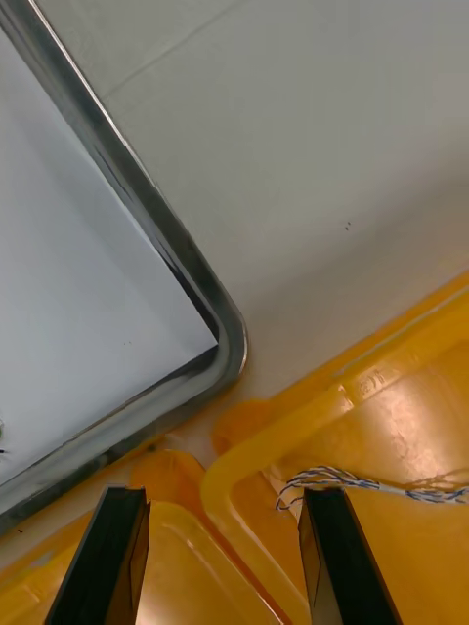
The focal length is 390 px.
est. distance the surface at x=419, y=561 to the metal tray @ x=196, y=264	0.271 m
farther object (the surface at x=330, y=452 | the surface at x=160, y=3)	The surface at x=330, y=452
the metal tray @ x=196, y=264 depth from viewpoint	0.206 m
